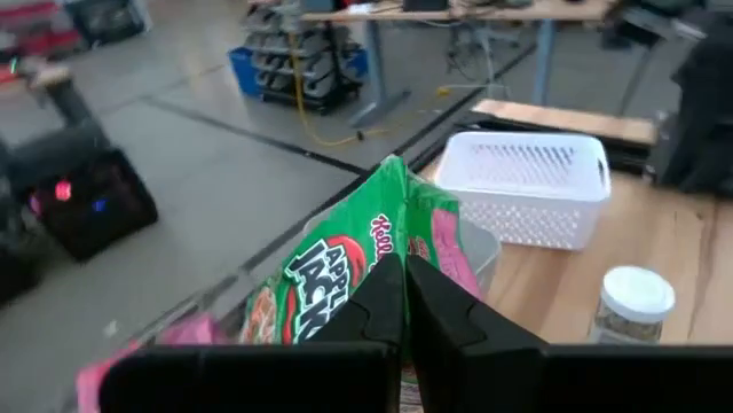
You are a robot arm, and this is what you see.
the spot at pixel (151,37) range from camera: 223.0in
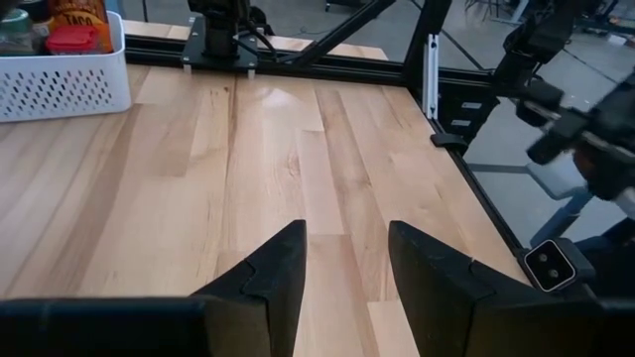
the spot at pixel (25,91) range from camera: 14.6in
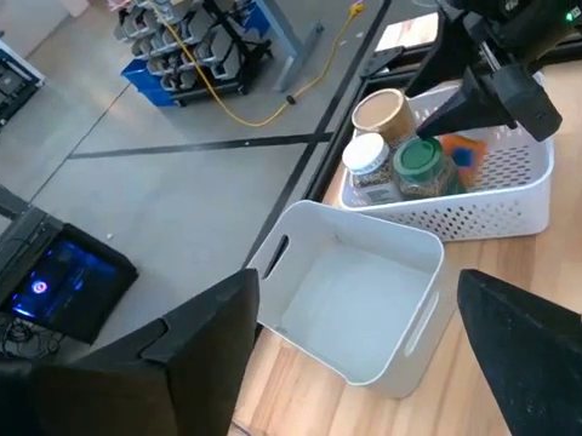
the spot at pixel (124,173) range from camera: 133.0in
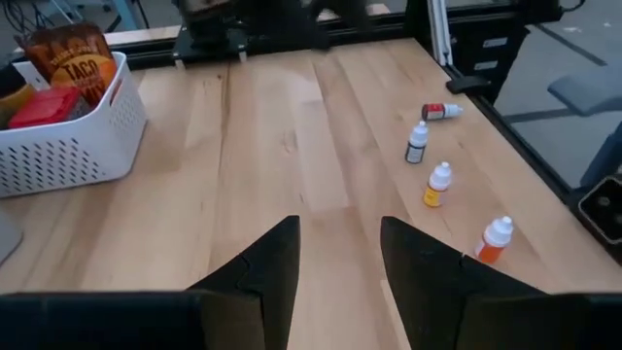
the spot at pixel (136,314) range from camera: 1.4in
